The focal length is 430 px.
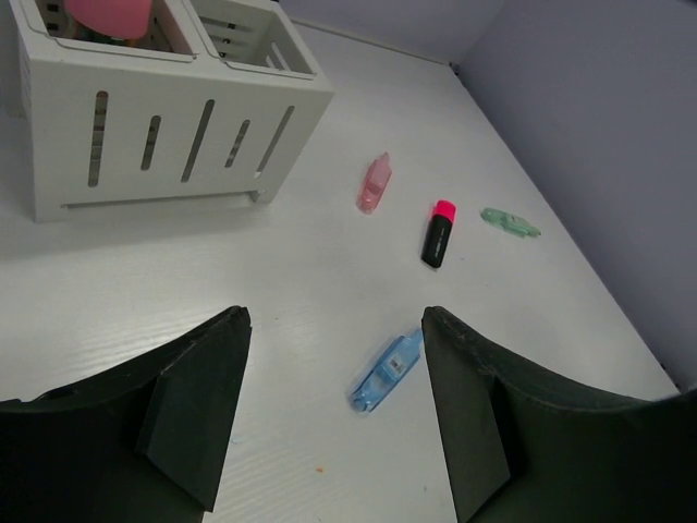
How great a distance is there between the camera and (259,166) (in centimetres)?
35.1

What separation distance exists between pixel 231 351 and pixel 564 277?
606 millimetres

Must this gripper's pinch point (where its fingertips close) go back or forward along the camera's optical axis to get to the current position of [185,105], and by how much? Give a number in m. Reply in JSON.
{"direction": "forward", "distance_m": 0.110}

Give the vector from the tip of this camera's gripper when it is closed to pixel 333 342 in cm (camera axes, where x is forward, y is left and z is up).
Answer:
(20.5, 0.9, -4.6)

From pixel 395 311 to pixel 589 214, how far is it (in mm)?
511

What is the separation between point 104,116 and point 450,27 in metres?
0.744

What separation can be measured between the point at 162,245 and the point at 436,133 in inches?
18.64

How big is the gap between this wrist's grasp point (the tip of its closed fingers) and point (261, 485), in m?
0.177

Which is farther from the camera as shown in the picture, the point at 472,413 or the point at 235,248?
the point at 235,248

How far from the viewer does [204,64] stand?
0.254 metres

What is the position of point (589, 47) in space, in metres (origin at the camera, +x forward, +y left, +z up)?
(0.704, -0.398, 0.368)

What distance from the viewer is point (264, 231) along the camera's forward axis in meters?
0.379

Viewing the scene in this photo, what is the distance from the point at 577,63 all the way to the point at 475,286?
495 millimetres

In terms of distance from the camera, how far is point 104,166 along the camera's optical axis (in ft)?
0.878

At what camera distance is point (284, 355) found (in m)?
0.324

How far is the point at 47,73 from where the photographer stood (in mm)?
204

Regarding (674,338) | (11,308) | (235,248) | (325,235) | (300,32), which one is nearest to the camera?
(11,308)

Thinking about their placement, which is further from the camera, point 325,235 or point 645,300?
point 645,300

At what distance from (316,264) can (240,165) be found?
11.1 cm

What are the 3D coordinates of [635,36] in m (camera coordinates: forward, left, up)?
(0.654, -0.440, 0.358)

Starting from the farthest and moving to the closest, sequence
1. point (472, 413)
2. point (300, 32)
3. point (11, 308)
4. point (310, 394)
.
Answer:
point (300, 32), point (310, 394), point (11, 308), point (472, 413)

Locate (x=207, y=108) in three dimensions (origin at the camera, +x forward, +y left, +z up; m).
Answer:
(0.269, 0.091, 0.101)

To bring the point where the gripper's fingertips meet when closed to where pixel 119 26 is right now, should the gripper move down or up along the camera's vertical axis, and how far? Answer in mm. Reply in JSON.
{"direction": "up", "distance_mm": 153}

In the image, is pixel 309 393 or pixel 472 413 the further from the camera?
pixel 309 393

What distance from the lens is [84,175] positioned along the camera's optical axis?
0.872ft

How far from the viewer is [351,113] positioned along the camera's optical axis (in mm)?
560

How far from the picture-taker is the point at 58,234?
0.285 meters
